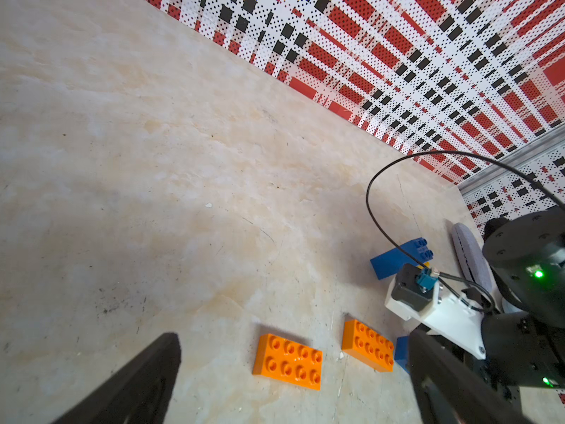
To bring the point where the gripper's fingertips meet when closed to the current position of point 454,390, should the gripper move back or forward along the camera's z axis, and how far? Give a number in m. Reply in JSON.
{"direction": "back", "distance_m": 0.028}

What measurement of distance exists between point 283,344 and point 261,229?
121 mm

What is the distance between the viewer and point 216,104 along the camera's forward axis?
355mm

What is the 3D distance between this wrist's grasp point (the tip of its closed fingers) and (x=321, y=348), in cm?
19.6

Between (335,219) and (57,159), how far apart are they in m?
0.330

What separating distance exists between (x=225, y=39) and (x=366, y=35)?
27.5 centimetres

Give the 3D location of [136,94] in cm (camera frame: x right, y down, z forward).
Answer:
(-17.4, -13.2, 29.0)

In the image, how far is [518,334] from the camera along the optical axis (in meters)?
0.202

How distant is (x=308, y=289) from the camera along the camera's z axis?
29.0 cm

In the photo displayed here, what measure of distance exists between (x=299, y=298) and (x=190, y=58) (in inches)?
14.41

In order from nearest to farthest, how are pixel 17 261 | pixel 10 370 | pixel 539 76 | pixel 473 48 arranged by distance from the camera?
pixel 10 370, pixel 17 261, pixel 473 48, pixel 539 76

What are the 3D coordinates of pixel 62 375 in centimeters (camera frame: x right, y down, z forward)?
(-14.4, 10.0, 16.3)

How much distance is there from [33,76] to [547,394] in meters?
0.955

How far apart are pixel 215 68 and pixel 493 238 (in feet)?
1.406

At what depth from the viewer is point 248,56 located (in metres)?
0.486

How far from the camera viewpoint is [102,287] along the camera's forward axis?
194mm

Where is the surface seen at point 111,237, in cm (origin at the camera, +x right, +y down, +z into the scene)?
(-14.7, 2.1, 21.1)

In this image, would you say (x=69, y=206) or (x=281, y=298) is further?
(x=281, y=298)

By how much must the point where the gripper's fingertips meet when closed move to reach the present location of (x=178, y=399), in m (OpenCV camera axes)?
(-0.083, 0.084, 0.090)

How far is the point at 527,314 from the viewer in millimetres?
207

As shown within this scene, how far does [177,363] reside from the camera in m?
0.099

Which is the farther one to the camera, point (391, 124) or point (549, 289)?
point (391, 124)

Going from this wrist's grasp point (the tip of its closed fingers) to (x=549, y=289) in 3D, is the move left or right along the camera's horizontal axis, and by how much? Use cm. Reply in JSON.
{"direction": "right", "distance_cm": 18.4}

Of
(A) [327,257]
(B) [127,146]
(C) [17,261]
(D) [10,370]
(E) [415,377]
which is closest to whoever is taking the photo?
(E) [415,377]

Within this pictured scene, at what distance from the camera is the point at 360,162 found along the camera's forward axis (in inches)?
19.85

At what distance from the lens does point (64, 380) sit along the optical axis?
0.162 meters

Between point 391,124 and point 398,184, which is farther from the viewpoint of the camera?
point 391,124
